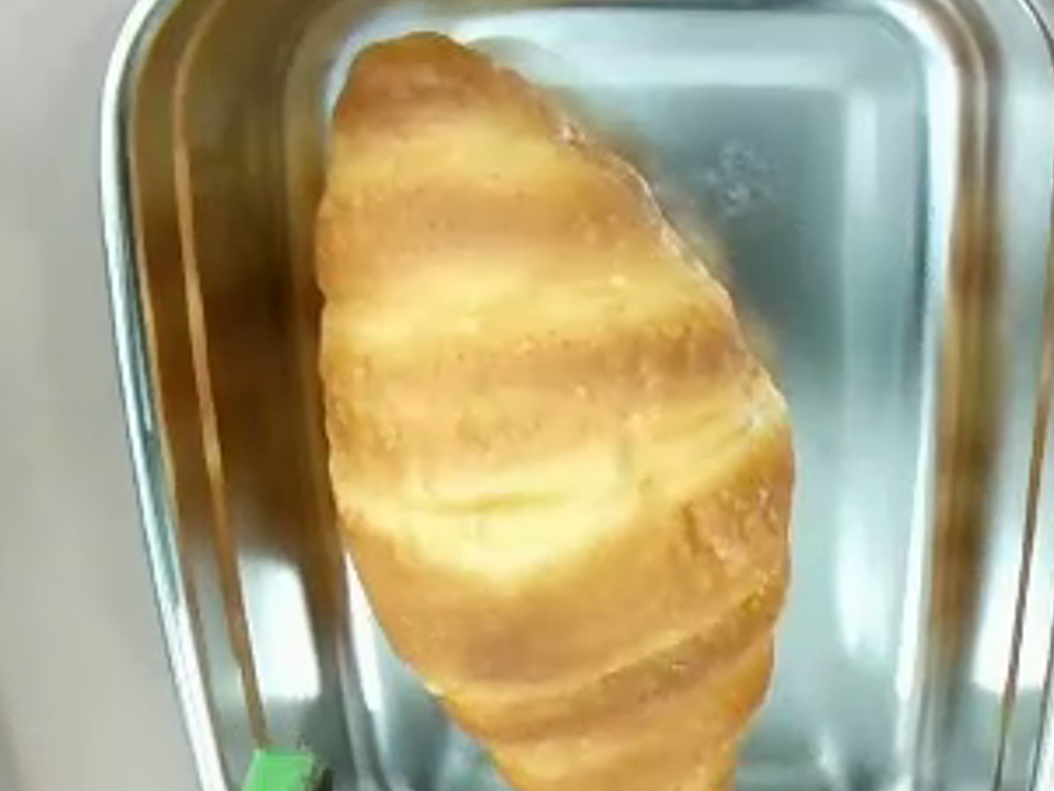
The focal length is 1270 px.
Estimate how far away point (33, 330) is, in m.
0.211
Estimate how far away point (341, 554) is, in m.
0.216
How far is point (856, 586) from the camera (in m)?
0.224
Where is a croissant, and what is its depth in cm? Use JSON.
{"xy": [558, 491], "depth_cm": 16.5}
